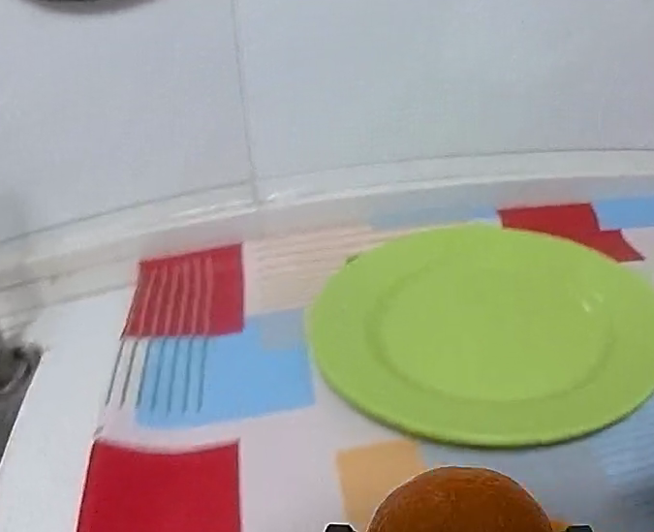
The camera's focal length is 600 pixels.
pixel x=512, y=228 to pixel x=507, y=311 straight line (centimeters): 11
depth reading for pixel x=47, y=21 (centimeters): 39
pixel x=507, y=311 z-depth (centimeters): 37
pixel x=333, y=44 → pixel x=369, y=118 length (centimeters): 7
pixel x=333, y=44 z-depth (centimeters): 42
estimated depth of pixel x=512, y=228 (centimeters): 45
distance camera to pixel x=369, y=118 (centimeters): 45
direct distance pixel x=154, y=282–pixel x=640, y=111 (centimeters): 42
